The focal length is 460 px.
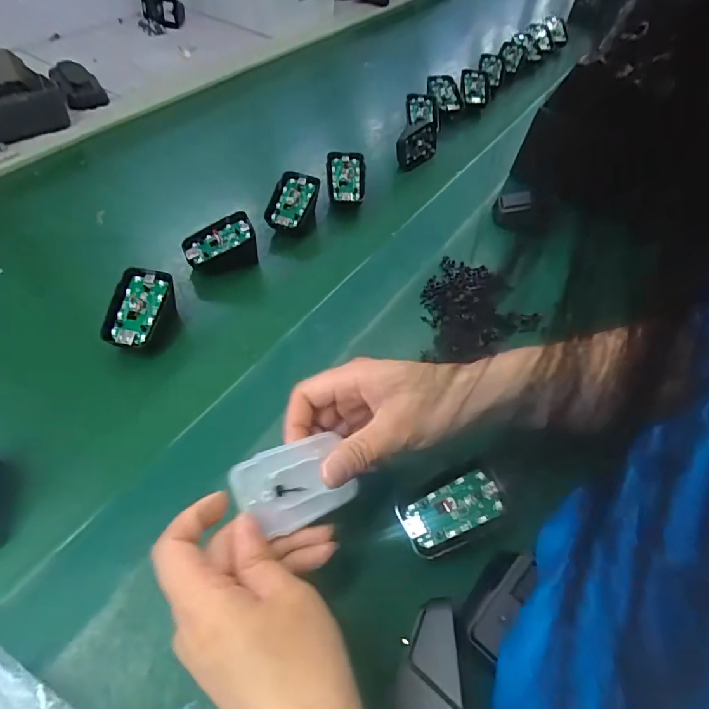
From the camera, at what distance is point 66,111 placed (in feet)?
1.852

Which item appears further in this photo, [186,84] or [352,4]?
[352,4]

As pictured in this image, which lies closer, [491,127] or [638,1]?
[491,127]

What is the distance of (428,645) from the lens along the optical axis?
0.251m

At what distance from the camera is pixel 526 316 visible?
1.481ft

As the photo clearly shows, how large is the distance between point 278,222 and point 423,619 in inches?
15.01

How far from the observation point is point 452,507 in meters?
0.305

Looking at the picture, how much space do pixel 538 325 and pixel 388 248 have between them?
17.9 cm

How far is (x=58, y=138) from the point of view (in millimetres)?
557

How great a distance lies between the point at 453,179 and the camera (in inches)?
24.52

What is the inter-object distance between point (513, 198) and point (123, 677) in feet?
1.833

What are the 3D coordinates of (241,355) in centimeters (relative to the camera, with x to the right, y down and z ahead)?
(-10.4, 0.1, 42.9)

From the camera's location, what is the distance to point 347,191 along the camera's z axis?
525 millimetres

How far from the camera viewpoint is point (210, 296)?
0.444m

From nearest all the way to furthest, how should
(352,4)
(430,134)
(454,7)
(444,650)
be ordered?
(444,650)
(430,134)
(352,4)
(454,7)

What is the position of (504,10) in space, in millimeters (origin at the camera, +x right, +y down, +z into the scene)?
(475, -1090, 1466)

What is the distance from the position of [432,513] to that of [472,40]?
152.7 centimetres

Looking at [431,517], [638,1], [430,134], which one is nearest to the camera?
[431,517]

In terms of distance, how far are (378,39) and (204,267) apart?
0.749 meters

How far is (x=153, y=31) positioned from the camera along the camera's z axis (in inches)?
30.49

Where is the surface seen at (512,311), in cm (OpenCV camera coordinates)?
(15.4, -4.2, 45.2)

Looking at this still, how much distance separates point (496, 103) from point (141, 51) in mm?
552

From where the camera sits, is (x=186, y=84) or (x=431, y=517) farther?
(x=186, y=84)
